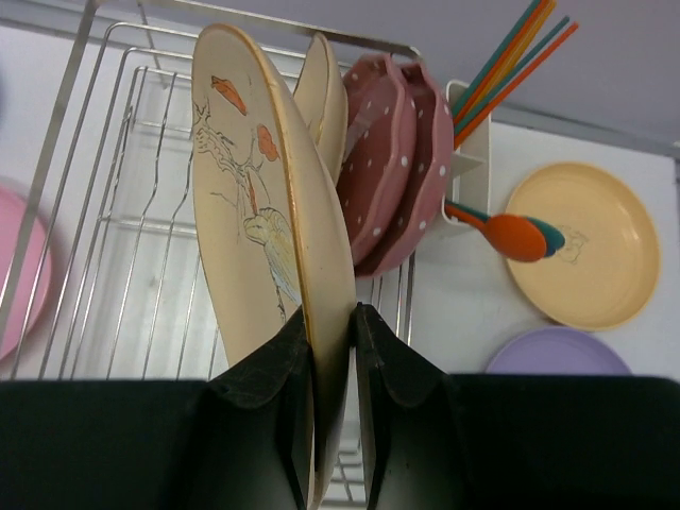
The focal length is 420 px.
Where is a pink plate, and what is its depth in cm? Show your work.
Location: (428, 177)
Edges: (391, 268), (434, 83)
Apparent size = √((434 - 391)² + (268 - 83)²) = 190 px
True size ≈ 13.8 cm
Depth = focal length × true size / apparent size = 420 × 13.8 / 190 = 30.5 cm
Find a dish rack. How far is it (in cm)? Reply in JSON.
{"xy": [129, 313], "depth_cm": 41.2}
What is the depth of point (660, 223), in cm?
52.7
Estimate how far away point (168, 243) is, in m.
0.427
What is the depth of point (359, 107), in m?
0.343
